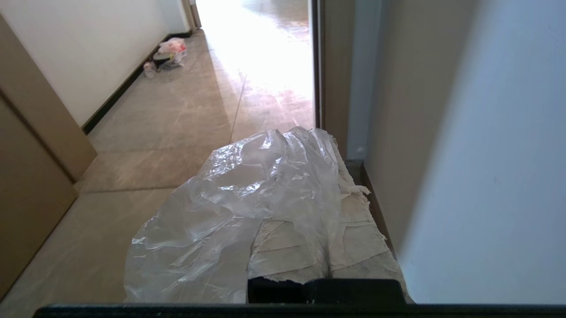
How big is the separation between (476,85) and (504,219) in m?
0.168

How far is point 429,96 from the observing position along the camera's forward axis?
491 mm

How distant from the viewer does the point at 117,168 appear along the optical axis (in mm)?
1208

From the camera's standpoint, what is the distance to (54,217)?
98.7 centimetres

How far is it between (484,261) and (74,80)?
172.8 cm

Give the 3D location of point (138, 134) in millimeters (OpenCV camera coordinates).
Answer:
(-710, -126, 1395)

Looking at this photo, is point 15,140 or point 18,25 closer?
point 15,140

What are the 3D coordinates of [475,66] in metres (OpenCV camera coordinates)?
(0.246, -0.121, 0.364)

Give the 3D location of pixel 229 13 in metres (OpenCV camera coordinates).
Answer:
(-0.565, -1.545, 2.997)

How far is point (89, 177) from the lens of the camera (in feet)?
3.873

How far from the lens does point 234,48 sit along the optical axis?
7.133 feet

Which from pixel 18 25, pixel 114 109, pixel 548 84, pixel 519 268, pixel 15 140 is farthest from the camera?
pixel 114 109

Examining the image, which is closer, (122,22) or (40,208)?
(40,208)

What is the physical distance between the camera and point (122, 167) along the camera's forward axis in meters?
1.210

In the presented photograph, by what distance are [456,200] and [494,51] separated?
216 millimetres

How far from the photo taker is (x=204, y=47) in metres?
2.260

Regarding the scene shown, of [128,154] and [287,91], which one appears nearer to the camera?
[128,154]

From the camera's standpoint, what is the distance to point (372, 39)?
73.5 centimetres

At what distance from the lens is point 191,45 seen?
2325 mm

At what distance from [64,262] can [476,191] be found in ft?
3.595

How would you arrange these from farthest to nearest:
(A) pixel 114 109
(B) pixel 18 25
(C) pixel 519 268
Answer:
(A) pixel 114 109 → (B) pixel 18 25 → (C) pixel 519 268

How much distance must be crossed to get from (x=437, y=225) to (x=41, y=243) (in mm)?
1160

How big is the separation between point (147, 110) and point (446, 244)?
155.3 centimetres
